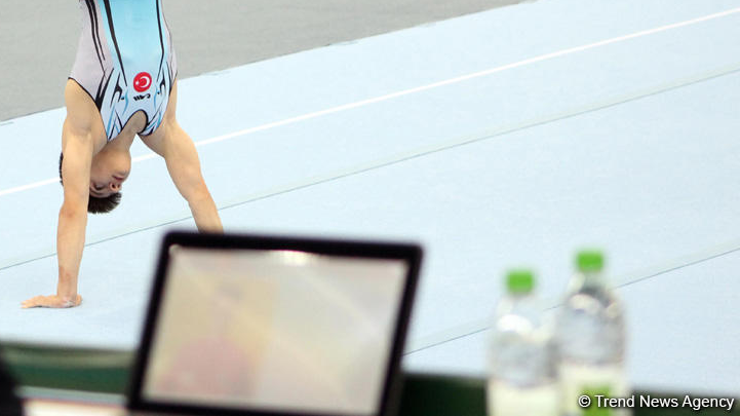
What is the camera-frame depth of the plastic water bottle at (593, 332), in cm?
342.8
